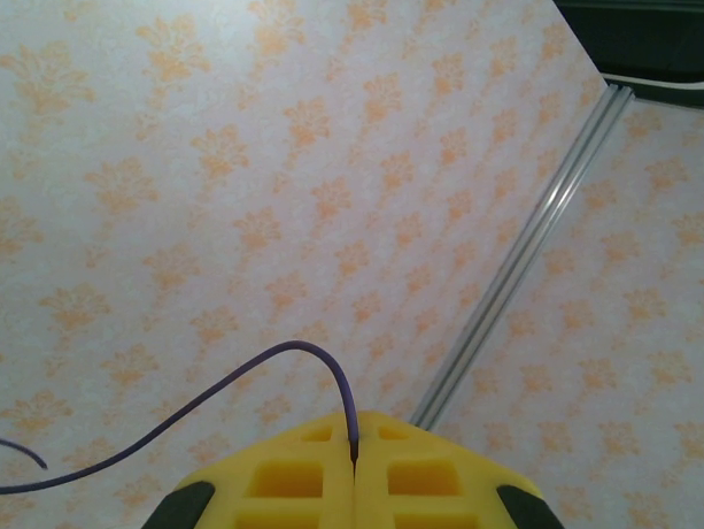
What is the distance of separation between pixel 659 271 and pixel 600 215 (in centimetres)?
12.5

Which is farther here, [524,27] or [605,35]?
[605,35]

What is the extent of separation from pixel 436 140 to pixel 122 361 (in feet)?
1.463

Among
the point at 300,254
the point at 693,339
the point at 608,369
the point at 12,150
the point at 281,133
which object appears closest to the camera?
the point at 12,150

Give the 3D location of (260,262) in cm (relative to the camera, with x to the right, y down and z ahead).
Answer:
(-10.3, -0.2, 50.7)

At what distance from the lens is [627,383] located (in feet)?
2.152

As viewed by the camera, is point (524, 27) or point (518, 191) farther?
point (518, 191)

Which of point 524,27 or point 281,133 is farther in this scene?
point 524,27

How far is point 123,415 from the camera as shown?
1.624 feet

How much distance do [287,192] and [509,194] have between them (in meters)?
0.392

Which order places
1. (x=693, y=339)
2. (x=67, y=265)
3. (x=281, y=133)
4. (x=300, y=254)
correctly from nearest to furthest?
(x=67, y=265), (x=281, y=133), (x=300, y=254), (x=693, y=339)

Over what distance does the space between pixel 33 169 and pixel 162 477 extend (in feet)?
1.352

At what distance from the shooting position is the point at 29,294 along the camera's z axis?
0.385 metres

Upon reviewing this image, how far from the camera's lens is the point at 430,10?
481mm

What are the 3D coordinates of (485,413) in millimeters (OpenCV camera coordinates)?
(235, 262, 795)

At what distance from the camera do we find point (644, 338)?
652 mm

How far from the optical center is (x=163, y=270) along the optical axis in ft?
1.462

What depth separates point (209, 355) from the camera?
20.69 inches

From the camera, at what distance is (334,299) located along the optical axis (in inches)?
23.71

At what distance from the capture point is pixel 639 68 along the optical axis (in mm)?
3013

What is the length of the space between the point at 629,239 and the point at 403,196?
37.7 centimetres

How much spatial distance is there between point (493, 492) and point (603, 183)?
0.792 metres

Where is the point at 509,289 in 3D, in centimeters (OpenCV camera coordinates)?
(27.4, 4.3, 78.8)
